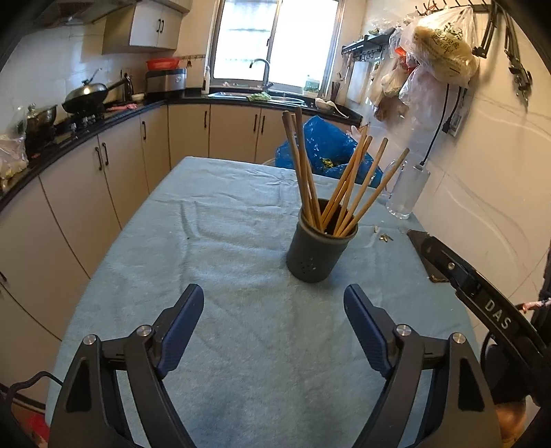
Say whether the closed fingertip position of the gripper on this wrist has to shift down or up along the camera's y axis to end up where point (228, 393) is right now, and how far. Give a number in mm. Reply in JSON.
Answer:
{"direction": "down", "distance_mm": 141}

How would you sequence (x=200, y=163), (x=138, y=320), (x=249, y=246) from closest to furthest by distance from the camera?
(x=138, y=320), (x=249, y=246), (x=200, y=163)

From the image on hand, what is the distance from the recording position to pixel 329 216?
297mm

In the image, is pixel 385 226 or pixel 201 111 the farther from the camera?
pixel 201 111

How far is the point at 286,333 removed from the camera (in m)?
0.24

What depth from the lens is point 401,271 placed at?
1.181 feet

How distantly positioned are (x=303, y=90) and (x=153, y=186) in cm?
154.9

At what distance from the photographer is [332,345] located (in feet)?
0.78

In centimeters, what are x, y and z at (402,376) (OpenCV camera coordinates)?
(4.4, 5.0, 4.9)

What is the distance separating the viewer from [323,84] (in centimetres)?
161.1

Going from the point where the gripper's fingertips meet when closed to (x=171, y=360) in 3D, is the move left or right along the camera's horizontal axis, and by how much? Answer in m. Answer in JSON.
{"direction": "left", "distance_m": 0.043}

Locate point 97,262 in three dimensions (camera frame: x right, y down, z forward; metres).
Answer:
(-0.964, 0.180, 0.843)

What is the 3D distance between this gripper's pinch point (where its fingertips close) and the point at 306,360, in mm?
156

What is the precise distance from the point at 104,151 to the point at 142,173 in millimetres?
435

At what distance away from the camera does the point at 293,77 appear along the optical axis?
1.63 meters

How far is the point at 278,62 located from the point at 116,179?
5.545 feet

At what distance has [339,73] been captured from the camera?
4.651 feet

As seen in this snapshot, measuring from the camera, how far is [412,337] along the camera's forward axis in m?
0.07

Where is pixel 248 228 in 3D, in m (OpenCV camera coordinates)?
(-0.048, -0.002, 0.380)

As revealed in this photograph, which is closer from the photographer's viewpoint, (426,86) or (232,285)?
(232,285)

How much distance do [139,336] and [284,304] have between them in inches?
8.99

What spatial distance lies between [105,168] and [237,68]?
155.9cm

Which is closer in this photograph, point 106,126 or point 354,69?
point 106,126

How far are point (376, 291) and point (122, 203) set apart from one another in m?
1.34

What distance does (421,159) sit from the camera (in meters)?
0.65

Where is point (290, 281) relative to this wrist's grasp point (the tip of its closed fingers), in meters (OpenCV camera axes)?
(0.024, 0.043, 0.178)

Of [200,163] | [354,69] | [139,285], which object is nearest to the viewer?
[139,285]
